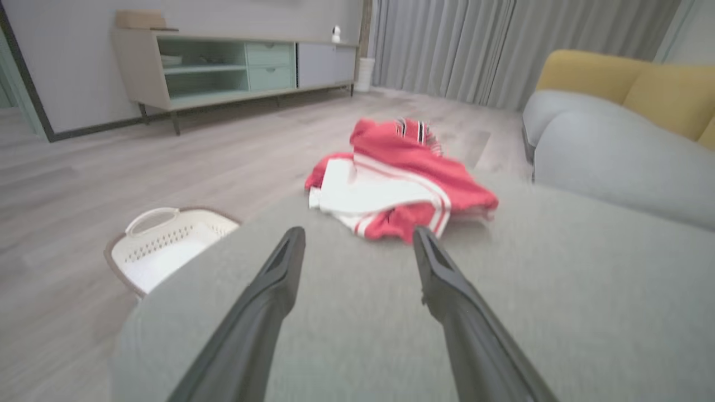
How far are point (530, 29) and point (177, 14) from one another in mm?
3284

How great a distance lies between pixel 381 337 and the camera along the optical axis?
0.599 ft

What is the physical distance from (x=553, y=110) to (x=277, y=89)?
179.1 centimetres

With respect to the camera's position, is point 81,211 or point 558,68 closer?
point 81,211

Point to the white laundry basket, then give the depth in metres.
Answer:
(151,214), 0.630 metres

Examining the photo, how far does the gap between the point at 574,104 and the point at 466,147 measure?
0.616 m

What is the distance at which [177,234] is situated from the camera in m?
0.669

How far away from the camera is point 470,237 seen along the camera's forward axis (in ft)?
0.876

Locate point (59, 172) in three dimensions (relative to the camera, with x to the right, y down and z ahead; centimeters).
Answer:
(-125.9, -17.7, 108.8)

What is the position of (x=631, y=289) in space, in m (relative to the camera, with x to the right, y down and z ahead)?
(0.227, 0.063, 0.218)

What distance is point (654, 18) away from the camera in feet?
7.721

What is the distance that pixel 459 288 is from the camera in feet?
0.245

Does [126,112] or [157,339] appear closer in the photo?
[157,339]

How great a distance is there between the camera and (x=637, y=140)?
79.0 centimetres

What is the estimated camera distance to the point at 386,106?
2.685 metres

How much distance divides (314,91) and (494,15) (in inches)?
84.67

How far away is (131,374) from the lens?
0.547ft

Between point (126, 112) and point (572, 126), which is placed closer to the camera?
point (572, 126)
